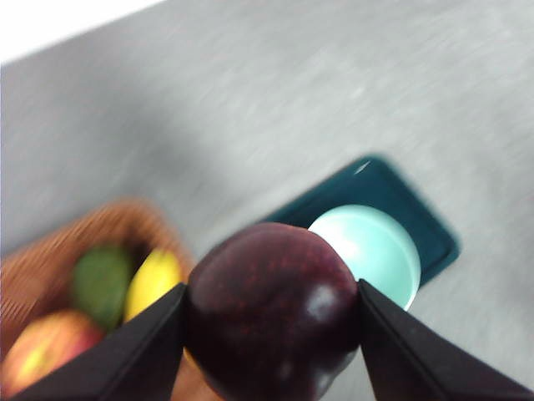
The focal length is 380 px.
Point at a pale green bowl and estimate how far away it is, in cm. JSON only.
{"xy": [373, 244], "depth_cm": 41.8}
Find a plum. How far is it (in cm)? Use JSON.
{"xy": [273, 330], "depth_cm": 9.6}
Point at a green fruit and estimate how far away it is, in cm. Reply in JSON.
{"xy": [104, 271], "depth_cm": 34.1}
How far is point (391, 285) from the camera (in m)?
0.40
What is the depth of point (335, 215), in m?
0.40
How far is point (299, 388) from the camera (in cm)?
9.7
